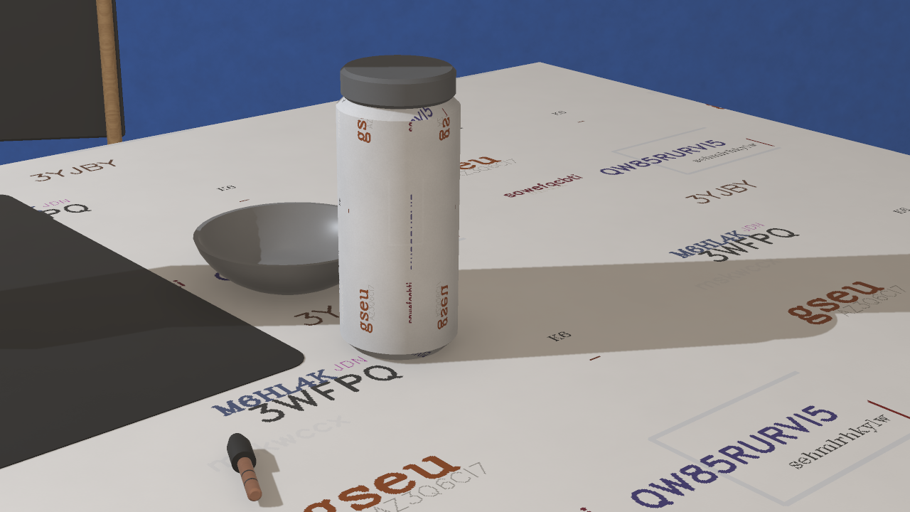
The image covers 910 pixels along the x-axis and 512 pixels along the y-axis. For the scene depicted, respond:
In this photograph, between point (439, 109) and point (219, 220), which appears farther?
point (219, 220)

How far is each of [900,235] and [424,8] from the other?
295.2 centimetres

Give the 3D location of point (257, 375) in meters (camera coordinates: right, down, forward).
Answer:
(-0.102, 0.062, 0.712)

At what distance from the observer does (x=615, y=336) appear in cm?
76.6

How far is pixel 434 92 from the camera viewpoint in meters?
0.685

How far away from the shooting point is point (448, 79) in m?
0.691

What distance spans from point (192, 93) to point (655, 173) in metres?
2.854

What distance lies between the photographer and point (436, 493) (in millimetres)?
605

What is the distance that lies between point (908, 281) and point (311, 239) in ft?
1.220

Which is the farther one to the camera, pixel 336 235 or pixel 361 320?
pixel 336 235

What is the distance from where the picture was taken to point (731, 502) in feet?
1.973

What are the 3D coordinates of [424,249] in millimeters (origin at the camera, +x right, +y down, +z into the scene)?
(-15, -3, 708)

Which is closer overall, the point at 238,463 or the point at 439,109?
the point at 238,463

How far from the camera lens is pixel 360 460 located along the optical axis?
63.2cm

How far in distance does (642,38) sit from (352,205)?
3323 millimetres

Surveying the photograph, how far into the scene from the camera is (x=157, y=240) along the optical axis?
901mm

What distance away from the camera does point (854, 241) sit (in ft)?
3.002
